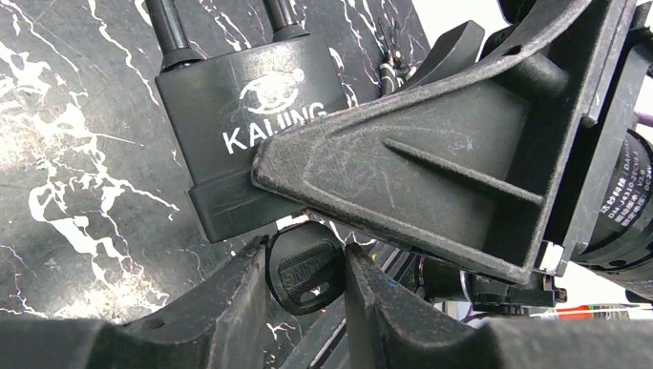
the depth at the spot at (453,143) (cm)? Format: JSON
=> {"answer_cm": 12.4}
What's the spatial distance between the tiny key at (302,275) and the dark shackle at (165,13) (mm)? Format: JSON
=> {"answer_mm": 82}
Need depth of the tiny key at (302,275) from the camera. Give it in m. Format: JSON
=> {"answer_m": 0.120}
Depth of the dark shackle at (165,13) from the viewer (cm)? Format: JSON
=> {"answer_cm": 11.2}
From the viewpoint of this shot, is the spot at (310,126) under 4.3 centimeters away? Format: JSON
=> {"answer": false}
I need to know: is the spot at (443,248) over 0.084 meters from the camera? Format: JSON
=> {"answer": true}
